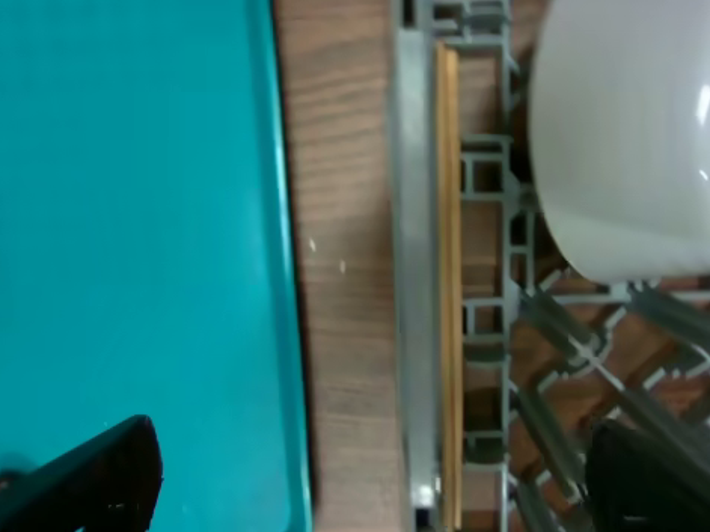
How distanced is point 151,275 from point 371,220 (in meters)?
0.125

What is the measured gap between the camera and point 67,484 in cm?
6.9

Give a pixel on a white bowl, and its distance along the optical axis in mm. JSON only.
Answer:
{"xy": [677, 131], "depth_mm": 119}

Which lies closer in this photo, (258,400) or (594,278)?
(594,278)

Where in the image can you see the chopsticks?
(446, 282)

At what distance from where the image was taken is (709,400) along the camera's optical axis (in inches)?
9.65

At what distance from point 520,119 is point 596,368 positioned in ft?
0.436

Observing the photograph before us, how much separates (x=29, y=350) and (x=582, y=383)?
310 mm

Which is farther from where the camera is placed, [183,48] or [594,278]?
[183,48]

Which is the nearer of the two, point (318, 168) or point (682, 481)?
point (682, 481)

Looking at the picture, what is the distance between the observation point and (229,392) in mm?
279

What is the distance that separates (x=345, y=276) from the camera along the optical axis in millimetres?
262

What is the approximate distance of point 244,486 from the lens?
0.946ft

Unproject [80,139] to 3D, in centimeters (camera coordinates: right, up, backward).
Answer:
(-14.6, 6.8, -26.4)

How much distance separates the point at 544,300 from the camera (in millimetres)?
242

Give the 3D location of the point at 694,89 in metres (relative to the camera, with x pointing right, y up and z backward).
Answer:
(0.083, 0.043, -0.115)

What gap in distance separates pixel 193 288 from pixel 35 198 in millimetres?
100

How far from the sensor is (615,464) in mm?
83

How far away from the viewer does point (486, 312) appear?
249mm
